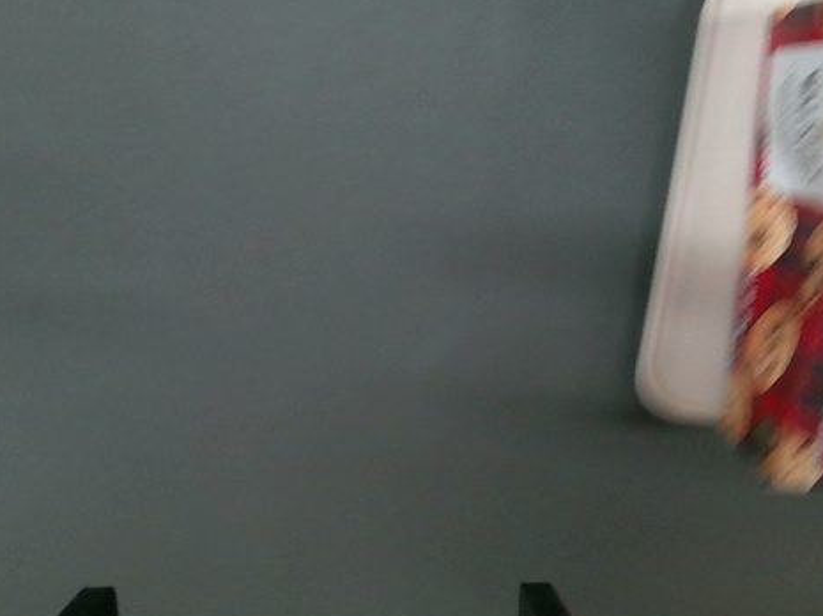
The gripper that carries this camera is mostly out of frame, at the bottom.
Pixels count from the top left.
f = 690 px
you're the gripper. is the tray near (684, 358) less than 10 centimeters from your fingertips? Yes or no? -> No.
